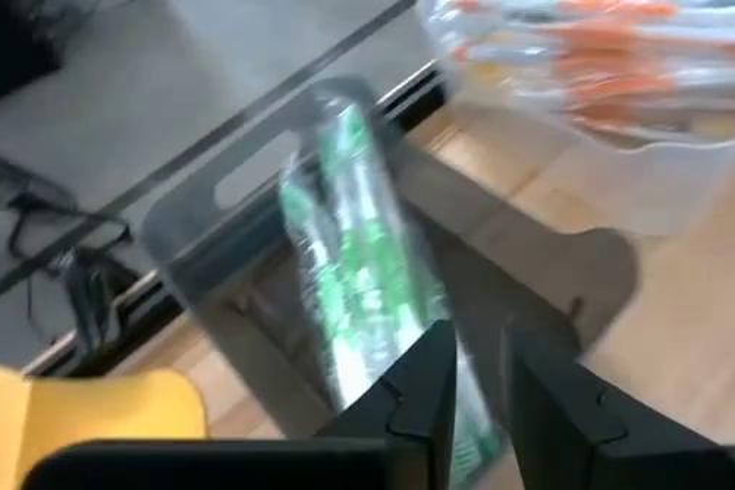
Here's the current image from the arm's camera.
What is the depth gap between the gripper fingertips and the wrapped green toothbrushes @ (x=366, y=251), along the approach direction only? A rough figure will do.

Looks like 117 millimeters.

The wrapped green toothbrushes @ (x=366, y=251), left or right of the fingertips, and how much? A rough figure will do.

Roughly 43 millimeters left.

